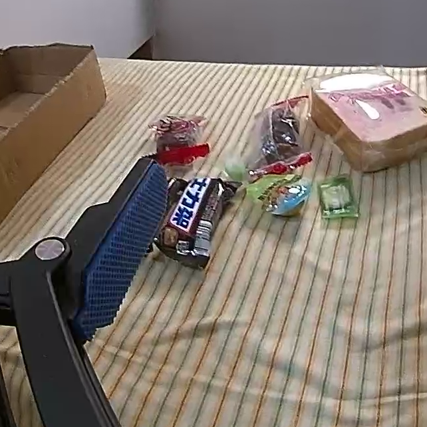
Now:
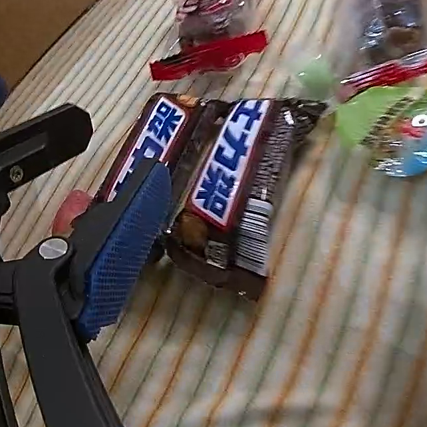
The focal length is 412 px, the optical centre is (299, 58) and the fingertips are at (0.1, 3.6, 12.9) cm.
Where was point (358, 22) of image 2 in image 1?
[261, 141]
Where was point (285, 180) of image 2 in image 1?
[218, 217]
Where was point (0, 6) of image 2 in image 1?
[44, 111]
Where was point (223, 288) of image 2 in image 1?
[186, 266]
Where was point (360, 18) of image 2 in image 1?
[262, 139]
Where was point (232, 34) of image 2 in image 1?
[189, 145]
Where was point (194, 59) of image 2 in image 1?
[166, 157]
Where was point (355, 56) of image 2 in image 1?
[258, 160]
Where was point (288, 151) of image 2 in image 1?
[220, 204]
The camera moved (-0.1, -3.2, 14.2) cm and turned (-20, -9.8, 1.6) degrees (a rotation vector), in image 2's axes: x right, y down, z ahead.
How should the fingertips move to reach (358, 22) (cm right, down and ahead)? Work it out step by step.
In image 1: (261, 141)
Lens distortion: too large to triangulate
Depth: about 18.6 cm
Right of the camera = (x - centre x) * depth / focal length = (358 - 299) * 18.6 / 412 = 2.7 cm
Down from the camera = (y - centre y) * depth / focal length = (22 - 58) * 18.6 / 412 = -1.6 cm
From the fingertips = (right, down, depth) - fingertips = (2.7, -1.6, 18.6) - (0.1, 3.6, 12.9) = (2.6, -5.2, 5.7) cm
Between the fingers? no
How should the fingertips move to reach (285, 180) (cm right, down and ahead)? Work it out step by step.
In image 1: (218, 217)
Lens distortion: too large to triangulate
Depth: about 14.2 cm
Right of the camera: about -0.5 cm
Down from the camera: about 4.4 cm
From the fingertips = (right, down, depth) - fingertips = (-0.5, 4.4, 14.2) - (0.1, 3.6, 12.9) = (-0.6, 0.8, 1.3) cm
Between the fingers? maybe
